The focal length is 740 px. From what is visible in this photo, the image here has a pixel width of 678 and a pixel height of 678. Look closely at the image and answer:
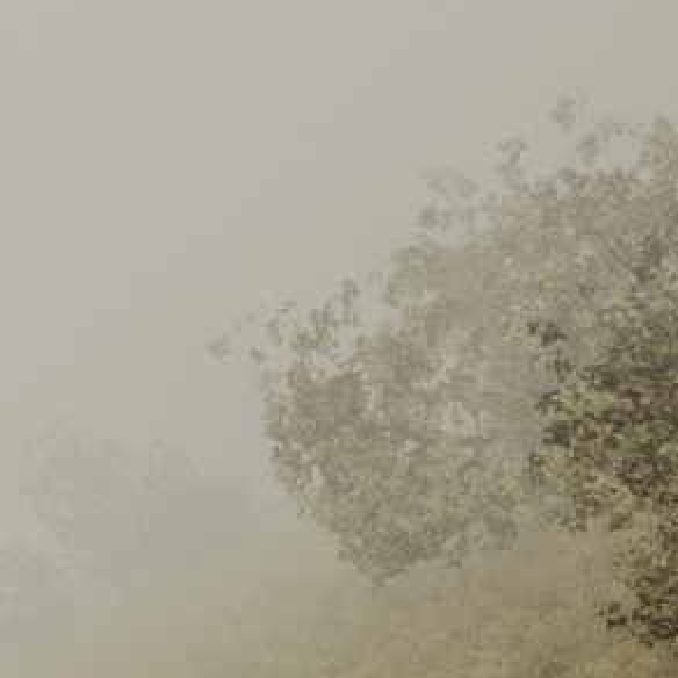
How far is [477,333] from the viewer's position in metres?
13.7

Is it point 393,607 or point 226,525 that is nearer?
point 393,607

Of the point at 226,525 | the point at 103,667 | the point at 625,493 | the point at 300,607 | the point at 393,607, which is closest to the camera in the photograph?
the point at 625,493

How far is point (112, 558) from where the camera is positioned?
28075mm

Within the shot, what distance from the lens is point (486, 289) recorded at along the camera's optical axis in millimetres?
14571

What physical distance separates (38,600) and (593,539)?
21.4 m

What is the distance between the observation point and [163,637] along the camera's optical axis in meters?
19.4

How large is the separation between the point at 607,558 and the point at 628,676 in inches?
148

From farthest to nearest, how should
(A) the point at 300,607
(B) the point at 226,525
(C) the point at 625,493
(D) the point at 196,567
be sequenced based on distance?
(B) the point at 226,525 → (D) the point at 196,567 → (A) the point at 300,607 → (C) the point at 625,493

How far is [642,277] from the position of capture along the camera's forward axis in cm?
770

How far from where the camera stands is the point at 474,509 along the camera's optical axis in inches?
486

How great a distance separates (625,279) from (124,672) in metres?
14.7

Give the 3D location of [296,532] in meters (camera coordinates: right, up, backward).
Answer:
(-1.50, -7.61, -28.72)

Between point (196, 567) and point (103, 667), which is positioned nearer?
point (103, 667)

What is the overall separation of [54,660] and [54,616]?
5303 millimetres

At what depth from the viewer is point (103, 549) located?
27.9 metres

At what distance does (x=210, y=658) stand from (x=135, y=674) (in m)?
2.93

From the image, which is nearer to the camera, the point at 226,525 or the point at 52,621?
the point at 52,621

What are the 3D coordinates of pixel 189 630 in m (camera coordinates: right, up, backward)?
(-3.59, -7.29, -18.56)

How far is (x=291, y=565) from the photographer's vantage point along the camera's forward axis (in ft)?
71.8

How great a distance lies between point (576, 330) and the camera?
11993 millimetres
